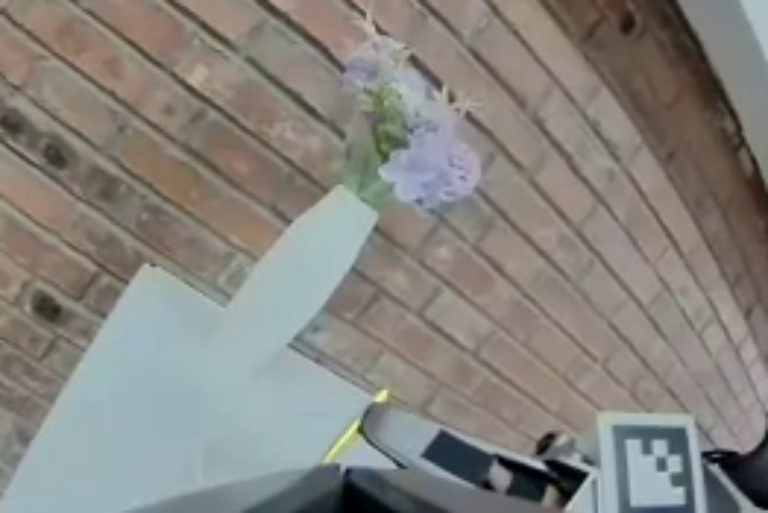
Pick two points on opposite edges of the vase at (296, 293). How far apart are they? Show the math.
True size ≈ 7.9 cm
Edges: (258, 260), (318, 312)
Apparent size = √((318 - 258)² + (312 - 260)²) = 79 px
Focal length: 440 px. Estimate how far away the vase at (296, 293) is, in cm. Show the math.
Distance from the camera = focal length · true size / apparent size = 440 · 7.9 / 79 = 44.0 cm
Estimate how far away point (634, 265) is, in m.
0.645
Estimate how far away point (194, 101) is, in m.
0.457
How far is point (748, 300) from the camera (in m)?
0.746
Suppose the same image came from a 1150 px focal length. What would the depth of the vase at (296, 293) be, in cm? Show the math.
Distance from the camera = focal length · true size / apparent size = 1150 · 7.9 / 79 = 115.0 cm
